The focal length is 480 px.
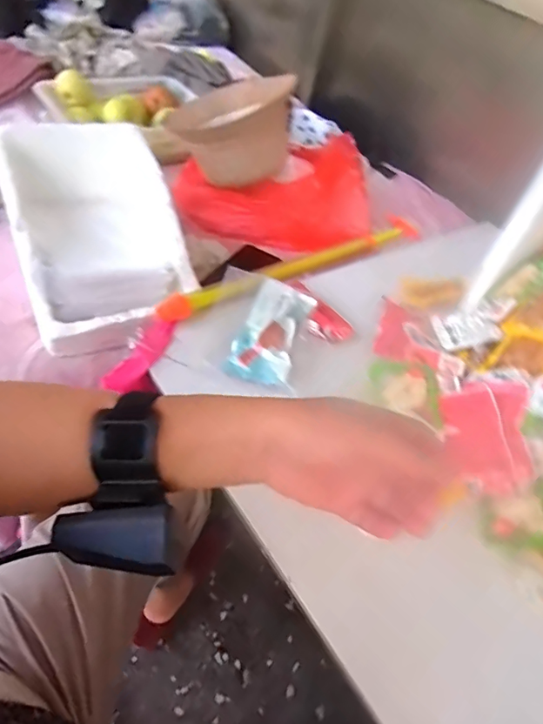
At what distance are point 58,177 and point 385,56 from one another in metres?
0.980

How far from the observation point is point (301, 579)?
0.465 m

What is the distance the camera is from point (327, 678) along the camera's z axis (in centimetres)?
81.4

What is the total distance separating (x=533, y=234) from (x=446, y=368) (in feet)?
0.756

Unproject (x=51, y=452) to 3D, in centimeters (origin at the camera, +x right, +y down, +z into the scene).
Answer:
(-12.0, 5.0, 26.5)

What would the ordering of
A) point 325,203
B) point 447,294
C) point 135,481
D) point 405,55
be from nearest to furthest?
1. point 135,481
2. point 447,294
3. point 325,203
4. point 405,55

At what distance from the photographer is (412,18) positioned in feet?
4.063

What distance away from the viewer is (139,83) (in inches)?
43.10

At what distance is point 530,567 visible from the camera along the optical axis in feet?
1.607

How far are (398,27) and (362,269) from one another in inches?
32.86

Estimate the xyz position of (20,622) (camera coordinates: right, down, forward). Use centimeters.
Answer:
(-21.6, 22.4, 41.6)

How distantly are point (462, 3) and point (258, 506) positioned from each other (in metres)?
1.369

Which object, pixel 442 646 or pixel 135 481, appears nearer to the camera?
pixel 135 481

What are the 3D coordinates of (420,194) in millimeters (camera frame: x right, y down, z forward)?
(332, -372, 1075)

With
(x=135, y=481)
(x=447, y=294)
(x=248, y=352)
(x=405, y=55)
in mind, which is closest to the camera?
(x=135, y=481)

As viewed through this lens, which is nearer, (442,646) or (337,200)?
(442,646)

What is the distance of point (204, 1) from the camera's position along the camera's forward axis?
1513mm

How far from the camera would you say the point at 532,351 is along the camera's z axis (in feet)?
2.085

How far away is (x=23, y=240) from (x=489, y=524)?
2.167 ft

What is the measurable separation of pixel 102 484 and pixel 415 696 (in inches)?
13.54

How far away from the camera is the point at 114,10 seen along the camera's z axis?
5.318ft

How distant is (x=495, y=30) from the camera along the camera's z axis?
124.1 cm
